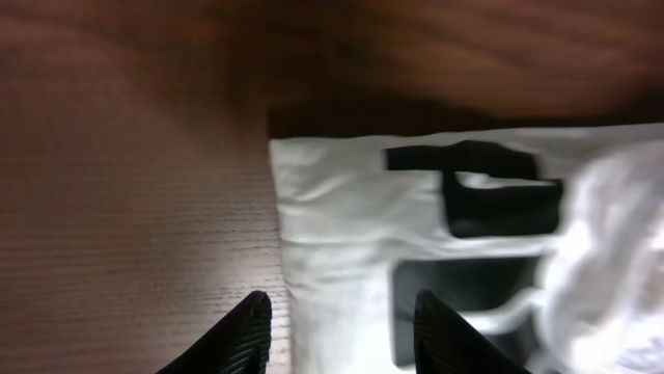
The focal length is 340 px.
Input: To center the gripper on the white fabric near (360, 216), go left or right?
Output: right
Input: how far in front of the tool tip is the white fabric near (360, 216), along the approach
Don't use digits.
Output: six centimetres
